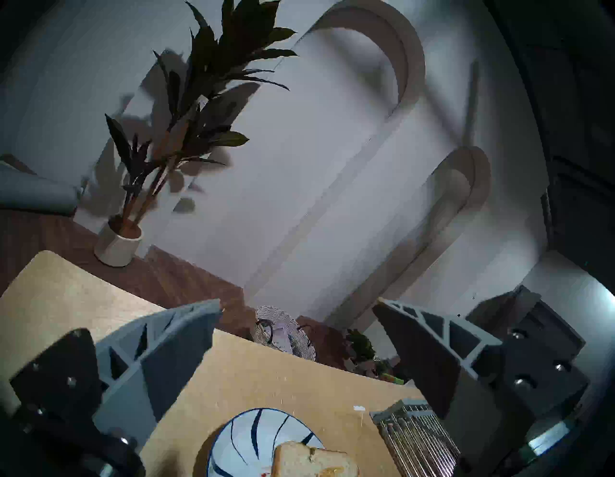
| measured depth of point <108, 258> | 112.9 centimeters |
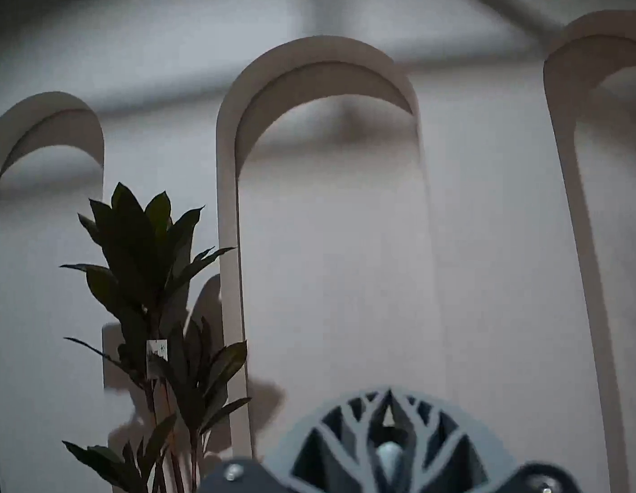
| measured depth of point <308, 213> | 183.0 centimeters |
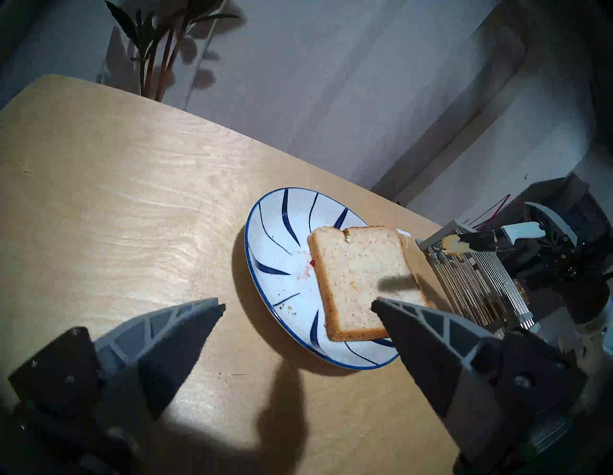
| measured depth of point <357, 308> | 22.1 centimeters |
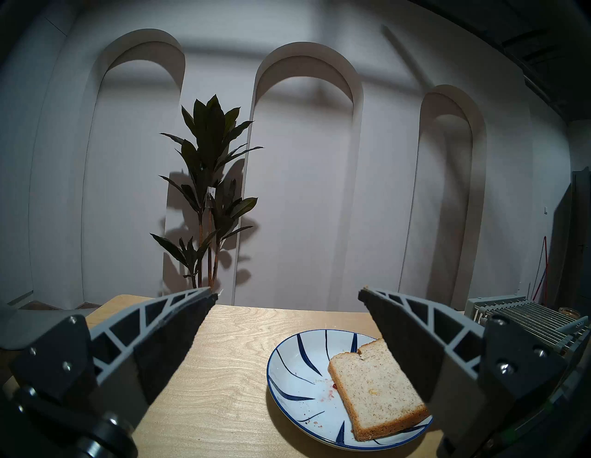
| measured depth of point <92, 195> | 152.3 centimeters |
